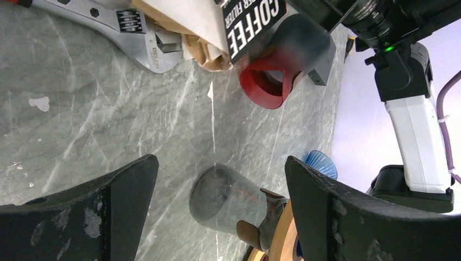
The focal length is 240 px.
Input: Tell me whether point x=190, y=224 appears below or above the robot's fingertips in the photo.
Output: below
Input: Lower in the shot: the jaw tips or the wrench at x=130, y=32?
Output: the jaw tips
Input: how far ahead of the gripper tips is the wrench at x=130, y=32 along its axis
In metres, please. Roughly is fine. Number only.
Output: 0.11
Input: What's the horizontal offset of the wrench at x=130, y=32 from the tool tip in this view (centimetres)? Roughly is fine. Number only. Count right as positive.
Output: -8
